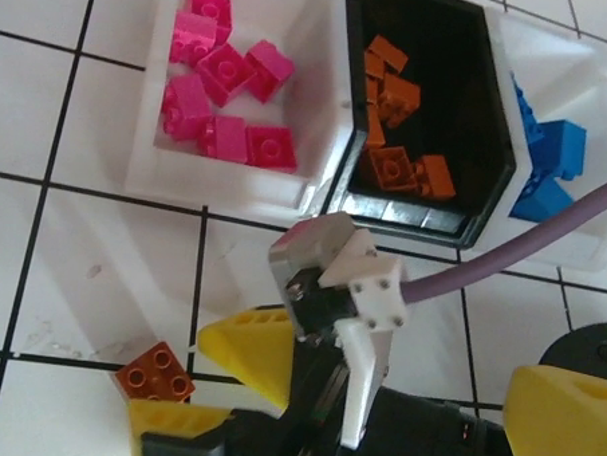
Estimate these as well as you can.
1. lateral delta fingertips to the studded blue lego at column 555, row 154
(in cm) Roughly is fine.
24 right
2. Camera view: the small orange plastic brick at column 153, row 376 left or right of the gripper?
left
3. Verify: TCP axis passes within 3.4 cm of the magenta brick at column 221, row 141. (Y/N)
N.
4. tcp to the studded blue lego at column 555, row 154 along the approach axis, how far
(in cm) Roughly is fine.
31
5. How far should the end effector advance along its axis to be level with the small orange plastic brick at column 153, row 376? (in cm) Roughly is fine.
14
6. Tell me whether the jaws would still fall short of the magenta brick at column 221, row 141 once pushed 11 cm along their axis. (Y/N)
Y.
